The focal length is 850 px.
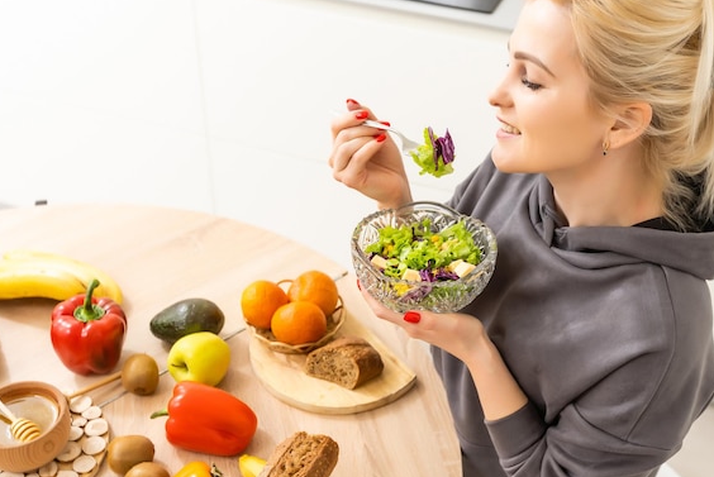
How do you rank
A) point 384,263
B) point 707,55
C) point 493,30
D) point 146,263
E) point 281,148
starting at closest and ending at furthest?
point 707,55 < point 384,263 < point 146,263 < point 493,30 < point 281,148

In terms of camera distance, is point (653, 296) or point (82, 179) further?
point (82, 179)

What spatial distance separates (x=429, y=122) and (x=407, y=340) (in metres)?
1.03

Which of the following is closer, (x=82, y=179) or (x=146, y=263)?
(x=146, y=263)

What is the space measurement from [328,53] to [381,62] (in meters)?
0.16

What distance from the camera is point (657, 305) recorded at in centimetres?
123

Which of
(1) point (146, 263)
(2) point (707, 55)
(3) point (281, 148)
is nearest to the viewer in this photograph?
(2) point (707, 55)

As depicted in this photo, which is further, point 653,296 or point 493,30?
point 493,30

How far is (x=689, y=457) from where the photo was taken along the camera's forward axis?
8.28 feet

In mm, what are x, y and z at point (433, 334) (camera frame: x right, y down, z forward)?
(117, 147, 1289)

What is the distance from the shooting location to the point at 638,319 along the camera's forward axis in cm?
123

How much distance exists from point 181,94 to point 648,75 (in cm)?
187

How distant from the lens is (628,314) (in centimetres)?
124

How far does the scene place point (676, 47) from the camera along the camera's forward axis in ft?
3.62

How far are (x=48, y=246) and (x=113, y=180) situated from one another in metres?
1.39

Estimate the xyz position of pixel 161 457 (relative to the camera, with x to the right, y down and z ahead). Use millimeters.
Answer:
(-303, 339, 1307)

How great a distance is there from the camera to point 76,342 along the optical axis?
138 centimetres

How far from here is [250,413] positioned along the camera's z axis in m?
1.33

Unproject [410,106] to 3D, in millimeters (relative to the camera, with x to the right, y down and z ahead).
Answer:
(154, -376, 2417)

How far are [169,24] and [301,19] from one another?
1.49 ft

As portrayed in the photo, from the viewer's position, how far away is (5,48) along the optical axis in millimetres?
2868

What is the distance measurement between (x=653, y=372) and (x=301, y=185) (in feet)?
5.52

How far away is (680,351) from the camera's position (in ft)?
4.01
